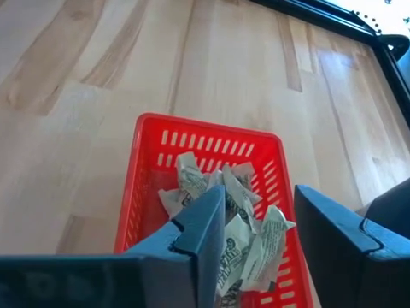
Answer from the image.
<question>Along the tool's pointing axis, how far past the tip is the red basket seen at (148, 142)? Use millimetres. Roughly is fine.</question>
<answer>Around 102 millimeters forward.</answer>
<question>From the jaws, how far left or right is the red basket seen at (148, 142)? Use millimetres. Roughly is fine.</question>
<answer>Should be 79 millimeters left.</answer>
